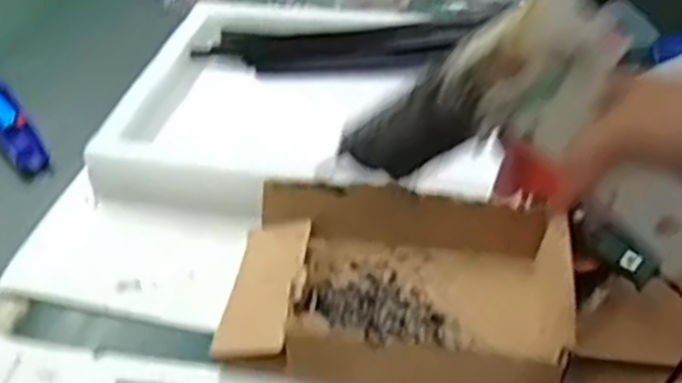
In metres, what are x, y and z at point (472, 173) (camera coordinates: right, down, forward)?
(0.076, -0.010, 0.477)

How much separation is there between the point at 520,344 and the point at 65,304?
0.311 m

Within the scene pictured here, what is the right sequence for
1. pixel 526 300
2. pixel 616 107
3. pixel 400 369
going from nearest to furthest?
pixel 616 107 < pixel 400 369 < pixel 526 300

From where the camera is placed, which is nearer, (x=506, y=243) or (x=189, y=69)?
(x=506, y=243)

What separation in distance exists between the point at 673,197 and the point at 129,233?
14.91 inches

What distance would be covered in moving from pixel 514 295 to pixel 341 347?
0.143m

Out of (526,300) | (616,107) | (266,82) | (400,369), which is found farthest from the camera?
(266,82)

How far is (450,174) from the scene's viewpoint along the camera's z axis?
0.494 m

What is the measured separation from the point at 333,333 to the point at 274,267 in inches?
4.27

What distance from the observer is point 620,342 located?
3.356 ft

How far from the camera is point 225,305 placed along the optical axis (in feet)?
1.812

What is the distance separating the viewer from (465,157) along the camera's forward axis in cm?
47.1

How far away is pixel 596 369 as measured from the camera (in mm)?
1025

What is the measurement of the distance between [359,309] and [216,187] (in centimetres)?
14.8

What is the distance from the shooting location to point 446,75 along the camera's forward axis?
432 mm

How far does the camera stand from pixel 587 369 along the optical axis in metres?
1.029

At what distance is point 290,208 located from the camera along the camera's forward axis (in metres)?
0.598

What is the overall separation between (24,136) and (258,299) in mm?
305

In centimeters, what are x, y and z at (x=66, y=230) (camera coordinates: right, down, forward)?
(-21.3, 3.0, 61.1)

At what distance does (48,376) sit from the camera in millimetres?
511

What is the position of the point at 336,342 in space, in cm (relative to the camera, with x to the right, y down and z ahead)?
(-0.3, 8.7, 47.0)

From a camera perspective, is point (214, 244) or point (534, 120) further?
point (214, 244)

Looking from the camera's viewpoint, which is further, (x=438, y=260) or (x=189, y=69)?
(x=189, y=69)
